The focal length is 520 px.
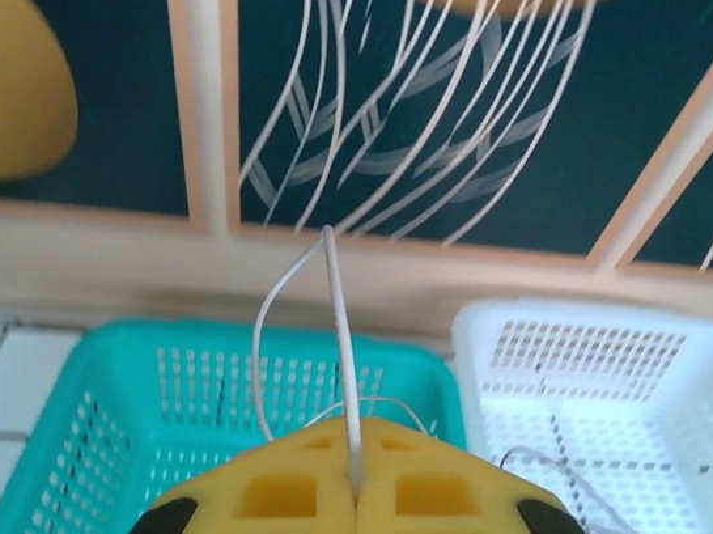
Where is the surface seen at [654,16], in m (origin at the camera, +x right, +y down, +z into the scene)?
(0.184, -0.155, 0.315)

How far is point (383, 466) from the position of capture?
7.3cm

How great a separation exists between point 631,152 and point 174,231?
369 mm

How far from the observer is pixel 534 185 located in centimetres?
40.8

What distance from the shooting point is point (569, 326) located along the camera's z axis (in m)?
0.44

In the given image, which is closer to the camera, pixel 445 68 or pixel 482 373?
pixel 445 68

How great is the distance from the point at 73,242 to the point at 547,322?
0.41 m

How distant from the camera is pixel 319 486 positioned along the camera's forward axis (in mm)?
70

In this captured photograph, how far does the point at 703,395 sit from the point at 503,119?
30.4 cm

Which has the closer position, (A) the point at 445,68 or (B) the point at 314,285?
(A) the point at 445,68

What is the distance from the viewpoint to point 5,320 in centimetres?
48.7

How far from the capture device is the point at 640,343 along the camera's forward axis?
452 mm

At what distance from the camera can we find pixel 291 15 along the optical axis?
12.25 inches

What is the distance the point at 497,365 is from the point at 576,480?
111 millimetres

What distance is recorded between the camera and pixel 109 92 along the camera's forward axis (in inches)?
13.61

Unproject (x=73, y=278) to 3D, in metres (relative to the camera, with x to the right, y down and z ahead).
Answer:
(-0.265, 0.010, 0.479)

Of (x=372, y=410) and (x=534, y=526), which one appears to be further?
(x=372, y=410)
